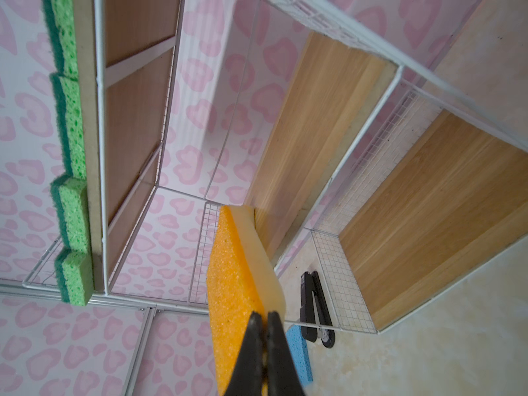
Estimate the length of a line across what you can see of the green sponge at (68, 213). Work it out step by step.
Real size: about 2.3 cm
Endpoints: (58, 215), (87, 212)
Size in pixels = sqrt((87 - 58)^2 + (215 - 212)^2) = 29 px
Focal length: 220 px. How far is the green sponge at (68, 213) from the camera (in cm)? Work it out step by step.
Distance from the camera = focal length * real size / size in pixels = 220 * 2.3 / 29 = 17.4 cm
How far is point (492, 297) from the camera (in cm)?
25.2
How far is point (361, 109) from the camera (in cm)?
14.2
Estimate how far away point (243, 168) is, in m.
0.53
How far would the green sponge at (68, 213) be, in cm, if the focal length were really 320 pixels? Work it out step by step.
Distance from the camera = focal length * real size / size in pixels = 320 * 2.3 / 29 = 25.4 cm
